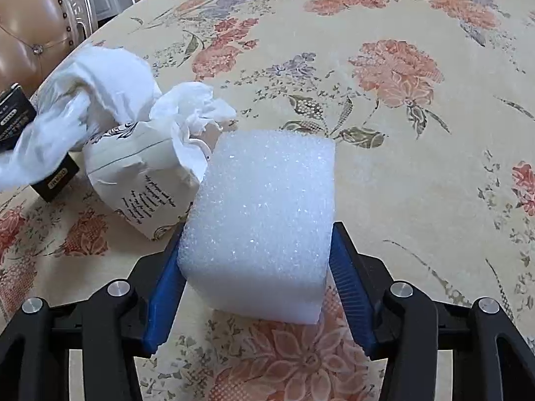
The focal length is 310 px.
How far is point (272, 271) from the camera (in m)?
0.093
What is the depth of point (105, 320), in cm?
6.1
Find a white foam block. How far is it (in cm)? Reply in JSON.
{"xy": [254, 245], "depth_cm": 9.8}
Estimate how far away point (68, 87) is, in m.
0.154
